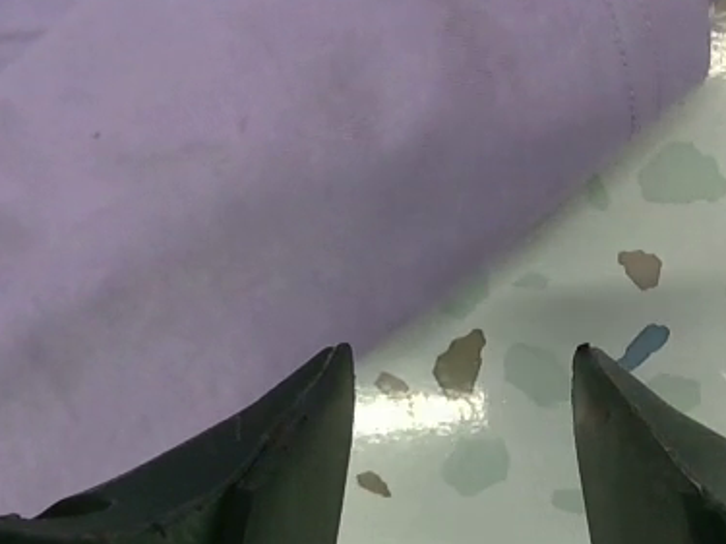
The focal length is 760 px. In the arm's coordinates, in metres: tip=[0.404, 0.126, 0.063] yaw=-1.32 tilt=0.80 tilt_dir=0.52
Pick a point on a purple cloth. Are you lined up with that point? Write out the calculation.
Purple cloth: at (210, 80)
Where the gripper would land if lowered straight down: (510, 329)
Offset right in the image ≈ -0.063 m
Offset up in the image ≈ 0.060 m
Image right, in the arm's axes = (cos(yaw), sin(yaw)) = (cos(-1.32), sin(-1.32)) = (0.248, -0.969)
Image up, in the arm's axes = (-sin(yaw), cos(yaw)) = (0.969, 0.248)
Move = offset right × image right + offset up × image up = -0.063 × (0.248, -0.969) + 0.060 × (0.969, 0.248) = (0.043, 0.076) m
New position = tip + move = (0.404, 0.126) + (0.043, 0.076) = (0.447, 0.202) m
Distance to move = √(0.043² + 0.076²) = 0.087 m
Lined up (within 0.02 m)? 0.087 ≥ 0.02, so no
